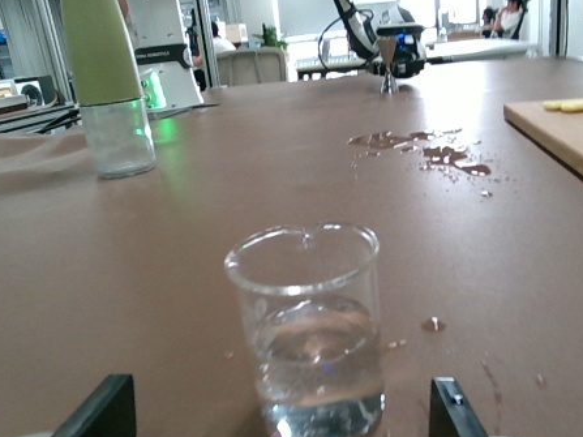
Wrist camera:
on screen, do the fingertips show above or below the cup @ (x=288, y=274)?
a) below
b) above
a)
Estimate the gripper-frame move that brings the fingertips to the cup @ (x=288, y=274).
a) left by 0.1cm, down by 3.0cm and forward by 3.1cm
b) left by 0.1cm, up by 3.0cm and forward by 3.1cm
b)
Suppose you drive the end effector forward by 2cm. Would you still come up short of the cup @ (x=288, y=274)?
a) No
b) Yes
b)
